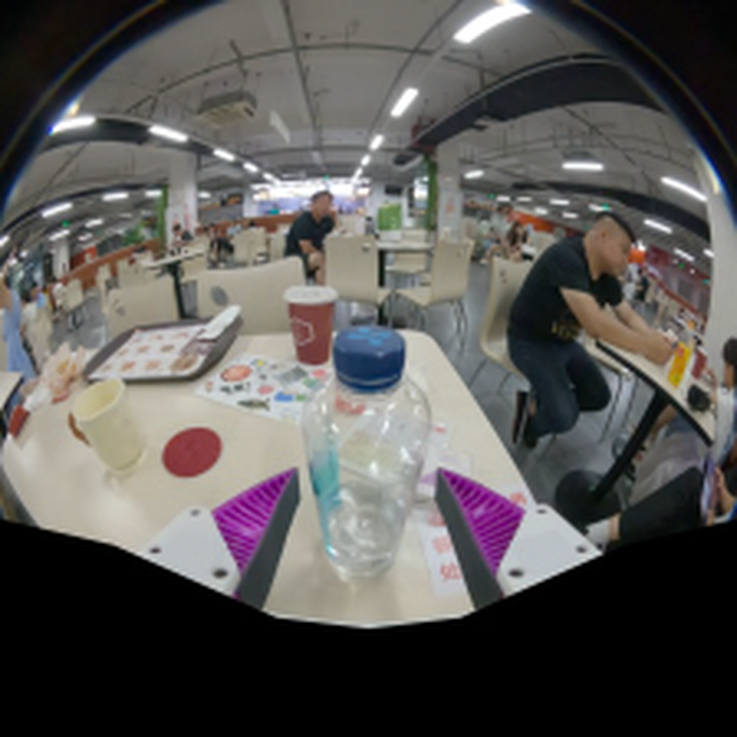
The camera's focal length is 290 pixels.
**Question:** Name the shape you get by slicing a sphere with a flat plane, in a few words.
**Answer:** A circle

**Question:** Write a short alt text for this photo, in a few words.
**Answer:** Gripper approaching a clear bottle in a food court

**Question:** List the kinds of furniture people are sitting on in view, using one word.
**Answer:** Chairs

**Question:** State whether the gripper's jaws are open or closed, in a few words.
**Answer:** The jaws are open.

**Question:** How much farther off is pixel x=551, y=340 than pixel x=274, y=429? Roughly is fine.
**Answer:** roughly 2 feet

